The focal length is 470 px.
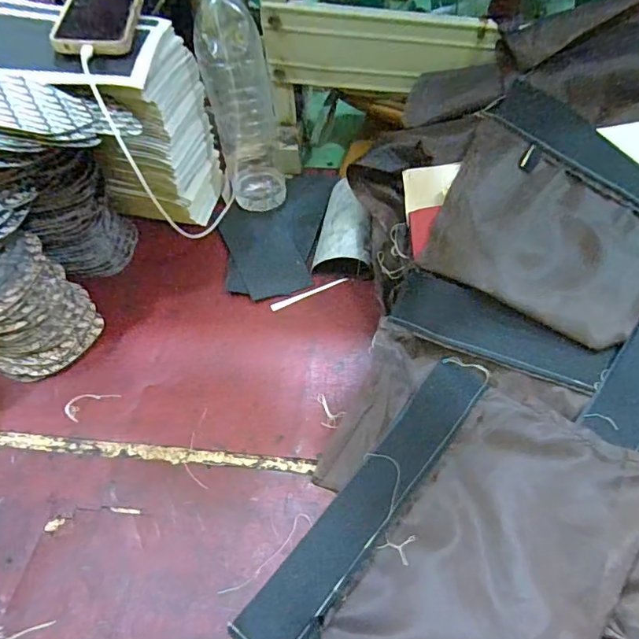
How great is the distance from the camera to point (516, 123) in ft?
2.28

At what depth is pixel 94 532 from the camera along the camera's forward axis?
0.54m

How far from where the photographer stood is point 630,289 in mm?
615

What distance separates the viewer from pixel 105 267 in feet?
2.49

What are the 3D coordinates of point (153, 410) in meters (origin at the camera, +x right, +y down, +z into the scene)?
(-0.211, 0.122, 0.633)

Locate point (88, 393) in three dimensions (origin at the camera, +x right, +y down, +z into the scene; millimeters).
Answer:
(-295, 101, 646)

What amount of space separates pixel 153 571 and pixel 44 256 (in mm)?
410

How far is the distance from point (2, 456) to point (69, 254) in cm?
27.3

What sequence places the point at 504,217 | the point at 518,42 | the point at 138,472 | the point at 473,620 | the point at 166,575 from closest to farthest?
1. the point at 473,620
2. the point at 166,575
3. the point at 138,472
4. the point at 504,217
5. the point at 518,42

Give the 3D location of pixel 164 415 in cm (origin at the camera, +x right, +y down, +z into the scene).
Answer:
(-19.6, 12.7, 62.6)

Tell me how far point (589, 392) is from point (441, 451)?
0.21m

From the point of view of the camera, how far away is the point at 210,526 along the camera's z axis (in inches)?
20.94

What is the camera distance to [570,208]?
64.6cm

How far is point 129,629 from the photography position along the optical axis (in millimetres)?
473

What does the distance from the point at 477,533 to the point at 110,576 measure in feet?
1.31

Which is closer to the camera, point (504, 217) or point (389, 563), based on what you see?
point (389, 563)

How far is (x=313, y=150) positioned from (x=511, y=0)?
0.58m

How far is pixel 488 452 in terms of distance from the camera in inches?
21.48

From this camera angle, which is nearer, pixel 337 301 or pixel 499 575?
pixel 499 575

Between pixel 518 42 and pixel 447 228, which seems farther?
pixel 518 42

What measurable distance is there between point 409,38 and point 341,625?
821 mm

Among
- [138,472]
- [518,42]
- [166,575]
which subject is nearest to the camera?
[166,575]

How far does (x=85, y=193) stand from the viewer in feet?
2.28
